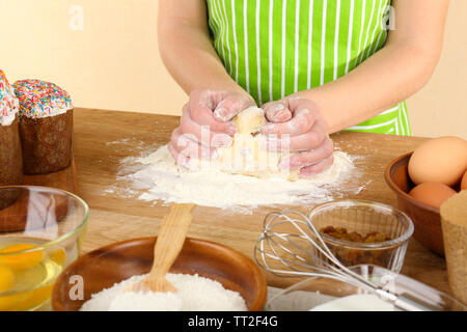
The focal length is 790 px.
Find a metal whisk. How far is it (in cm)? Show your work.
Pixel: (310, 255)
Opposite edges: (263, 230), (429, 309)
Apparent size = √((429 − 263)² + (309 − 230)²) = 184 px
True size ≈ 20.1 cm
Distance from the camera = focal length × true size / apparent size = 790 × 20.1 / 184 = 86.3 cm
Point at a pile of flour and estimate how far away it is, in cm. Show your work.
Pixel: (231, 187)
Opposite edges: (111, 189), (362, 187)
Apparent size = √((362 − 111)² + (189 − 187)²) = 251 px
True size ≈ 34.6 cm
Distance from the camera = focal length × true size / apparent size = 790 × 34.6 / 251 = 108.9 cm
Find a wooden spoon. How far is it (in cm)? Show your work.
Pixel: (166, 249)
Opposite edges: (148, 291), (186, 203)
Apparent size = √((186 − 148)² + (291 − 203)²) = 96 px
True size ≈ 9.4 cm
Distance from the camera = focal length × true size / apparent size = 790 × 9.4 / 96 = 77.4 cm
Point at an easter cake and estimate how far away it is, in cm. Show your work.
Pixel: (45, 126)
Opposite edges: (39, 80), (50, 172)
Apparent size = √((50 − 39)² + (172 − 80)²) = 93 px
True size ≈ 12.1 cm
Distance from the camera = focal length × true size / apparent size = 790 × 12.1 / 93 = 102.8 cm
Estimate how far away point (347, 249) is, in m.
0.801
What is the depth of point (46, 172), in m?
1.036
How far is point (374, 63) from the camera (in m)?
1.295
